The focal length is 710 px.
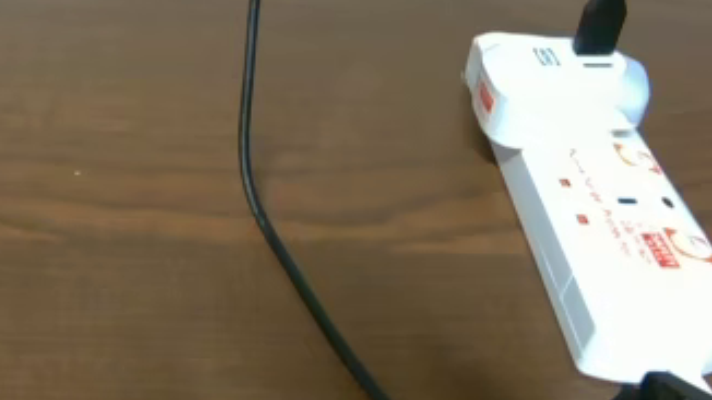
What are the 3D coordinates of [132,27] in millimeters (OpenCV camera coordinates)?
(-139, -107, 423)

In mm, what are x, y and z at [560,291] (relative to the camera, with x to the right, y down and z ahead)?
(75, 34, 278)

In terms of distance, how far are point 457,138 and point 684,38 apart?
0.19m

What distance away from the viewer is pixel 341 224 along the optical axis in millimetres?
309

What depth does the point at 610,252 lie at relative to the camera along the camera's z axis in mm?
269

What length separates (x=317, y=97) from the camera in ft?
1.25

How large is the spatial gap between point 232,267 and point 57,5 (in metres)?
0.26

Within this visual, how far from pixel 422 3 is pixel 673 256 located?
26.4 centimetres

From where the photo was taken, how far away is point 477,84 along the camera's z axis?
0.34m

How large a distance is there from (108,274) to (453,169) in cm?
16.5

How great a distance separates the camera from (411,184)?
1.089 ft

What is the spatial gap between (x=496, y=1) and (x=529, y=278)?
0.814ft

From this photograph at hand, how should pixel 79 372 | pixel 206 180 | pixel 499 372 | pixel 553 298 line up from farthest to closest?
pixel 206 180 → pixel 553 298 → pixel 499 372 → pixel 79 372

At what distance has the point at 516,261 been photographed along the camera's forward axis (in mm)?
302

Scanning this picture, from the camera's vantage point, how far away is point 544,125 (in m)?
0.31

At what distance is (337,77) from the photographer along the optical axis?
15.59 inches

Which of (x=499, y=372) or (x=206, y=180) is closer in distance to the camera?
(x=499, y=372)

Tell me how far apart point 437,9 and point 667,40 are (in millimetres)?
138

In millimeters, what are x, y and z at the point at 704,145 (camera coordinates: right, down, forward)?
(172, -27, 379)

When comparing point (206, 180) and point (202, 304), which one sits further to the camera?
point (206, 180)

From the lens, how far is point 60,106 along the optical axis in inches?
14.01

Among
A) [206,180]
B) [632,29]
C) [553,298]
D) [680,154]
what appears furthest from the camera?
[632,29]
